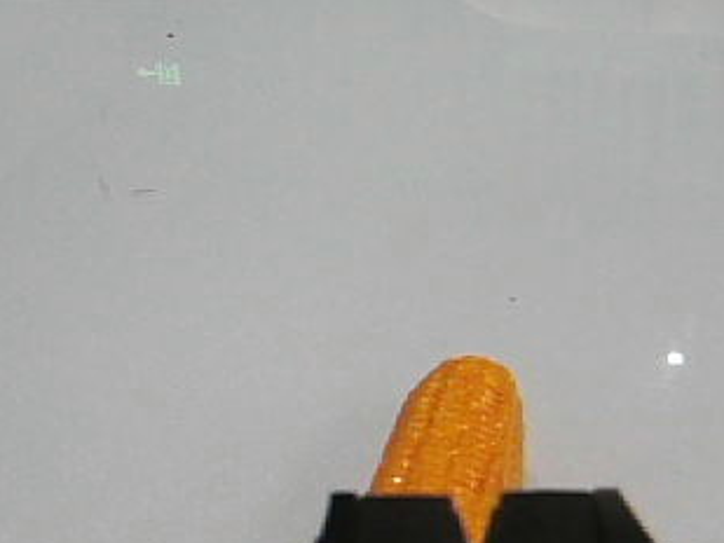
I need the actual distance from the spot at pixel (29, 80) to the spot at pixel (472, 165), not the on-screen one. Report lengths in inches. 11.1 inches.
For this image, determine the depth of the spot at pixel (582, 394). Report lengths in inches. 15.7 inches.
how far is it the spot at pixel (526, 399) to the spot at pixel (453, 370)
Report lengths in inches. 2.2 inches.
